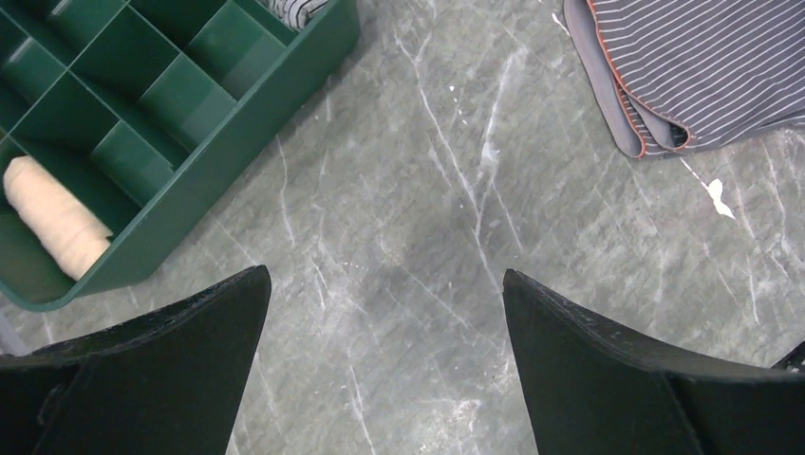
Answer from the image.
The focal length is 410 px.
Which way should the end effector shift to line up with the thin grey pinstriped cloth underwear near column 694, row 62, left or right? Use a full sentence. Relative to my fingers, the thin grey pinstriped cloth underwear near column 694, row 62 is on my right.
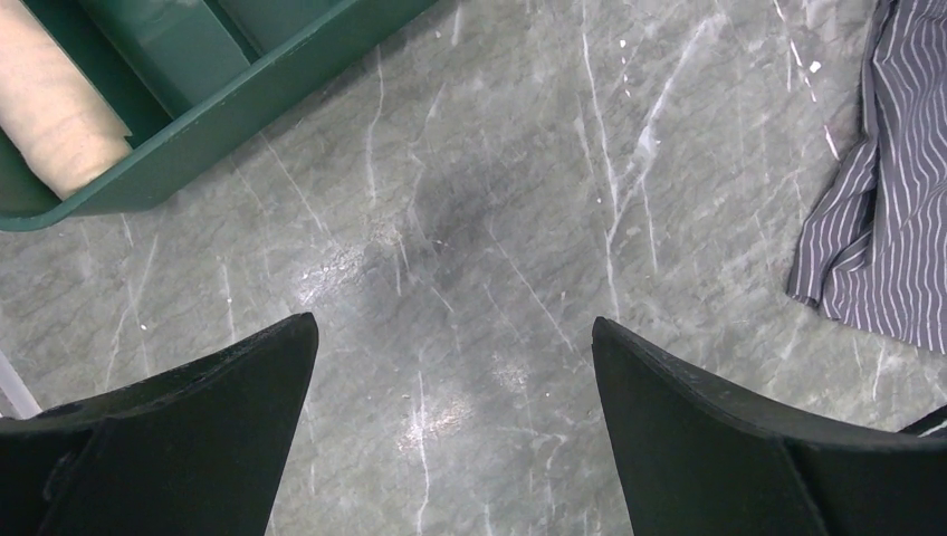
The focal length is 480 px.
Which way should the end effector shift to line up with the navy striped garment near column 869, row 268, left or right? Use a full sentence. Relative to my fingers, the navy striped garment near column 869, row 268 is on my right.
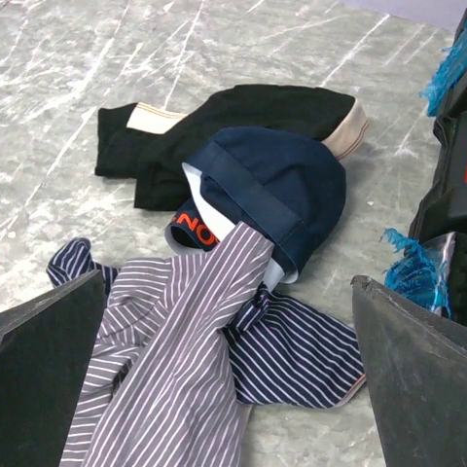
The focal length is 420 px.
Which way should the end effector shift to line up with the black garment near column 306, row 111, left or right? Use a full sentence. Relative to my fingers, the black garment near column 306, row 111 is on my right.
